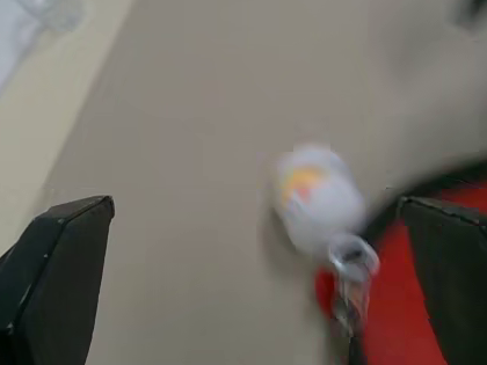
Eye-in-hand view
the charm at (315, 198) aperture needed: 1.8 in.
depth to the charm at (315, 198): 9.4 in.
